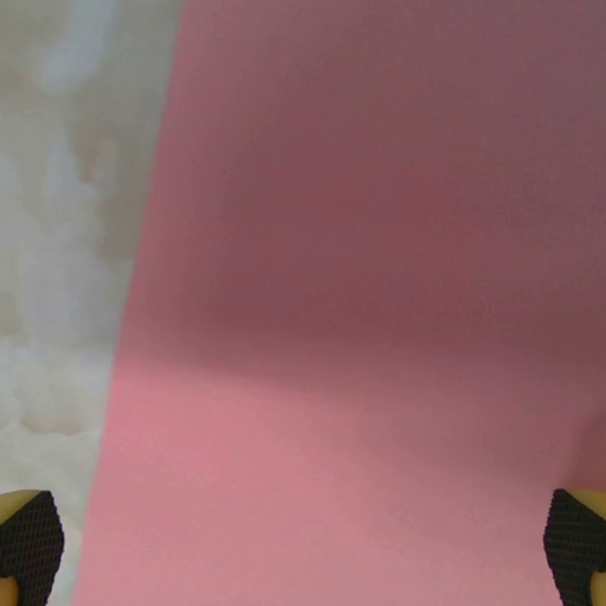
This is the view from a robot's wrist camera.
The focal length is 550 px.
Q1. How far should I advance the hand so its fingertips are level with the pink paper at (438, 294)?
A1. 2.6 cm

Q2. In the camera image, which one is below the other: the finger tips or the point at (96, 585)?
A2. the point at (96, 585)

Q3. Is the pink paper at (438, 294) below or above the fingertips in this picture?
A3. above

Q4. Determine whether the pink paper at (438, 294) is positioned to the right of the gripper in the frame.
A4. yes

